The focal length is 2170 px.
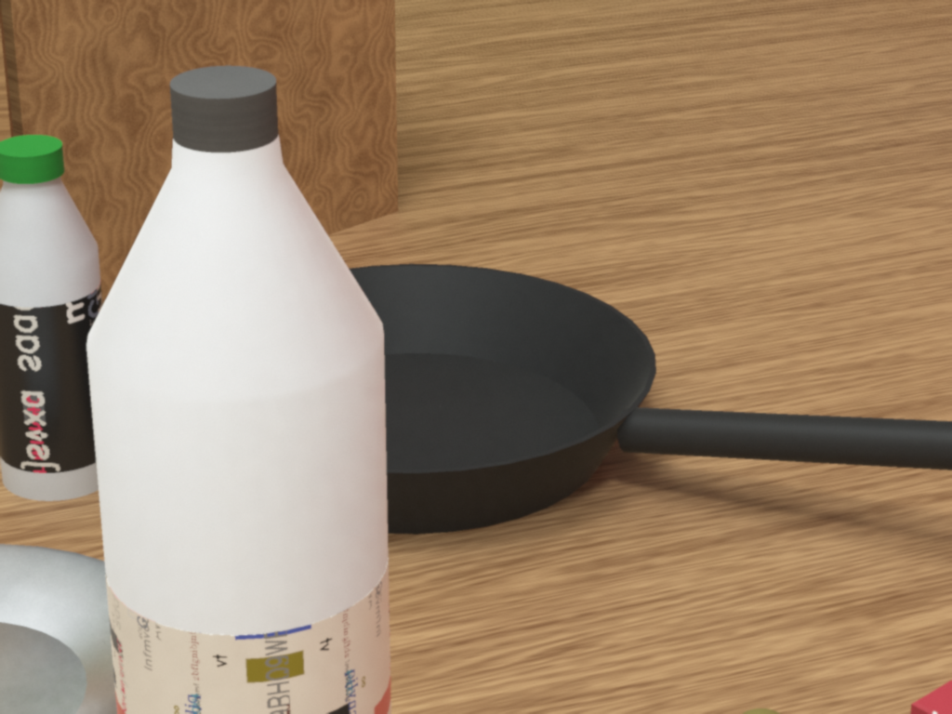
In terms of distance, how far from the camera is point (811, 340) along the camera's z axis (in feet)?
3.93

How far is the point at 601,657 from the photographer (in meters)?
0.91

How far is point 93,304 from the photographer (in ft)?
3.31

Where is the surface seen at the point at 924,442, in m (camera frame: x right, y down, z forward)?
(0.195, 0.037, 0.945)

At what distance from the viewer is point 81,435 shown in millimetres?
1024

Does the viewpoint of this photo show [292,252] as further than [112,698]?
No

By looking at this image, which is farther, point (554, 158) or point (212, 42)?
point (554, 158)

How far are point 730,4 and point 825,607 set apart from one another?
94.3 cm

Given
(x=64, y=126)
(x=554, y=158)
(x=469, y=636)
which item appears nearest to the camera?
(x=469, y=636)

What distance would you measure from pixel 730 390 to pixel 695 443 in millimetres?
148

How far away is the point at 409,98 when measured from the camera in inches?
62.08

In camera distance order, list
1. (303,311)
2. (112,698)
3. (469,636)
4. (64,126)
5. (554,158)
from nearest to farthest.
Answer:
(303,311)
(112,698)
(469,636)
(64,126)
(554,158)

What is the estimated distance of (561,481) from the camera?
1.01 meters

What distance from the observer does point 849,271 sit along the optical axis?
1.29m

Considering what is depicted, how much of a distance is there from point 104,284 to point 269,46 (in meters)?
0.17

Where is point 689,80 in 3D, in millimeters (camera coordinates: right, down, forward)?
(159, -206, 1614)

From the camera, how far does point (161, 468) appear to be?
0.62m

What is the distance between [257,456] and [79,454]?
0.43 m

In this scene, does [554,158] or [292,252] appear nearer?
[292,252]

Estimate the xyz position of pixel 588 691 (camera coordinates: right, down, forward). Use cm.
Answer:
(4.6, 13.7, 88.8)

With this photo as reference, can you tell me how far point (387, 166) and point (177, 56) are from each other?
18.7 centimetres

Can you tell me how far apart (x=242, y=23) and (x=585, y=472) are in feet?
1.22

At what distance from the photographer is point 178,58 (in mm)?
1214
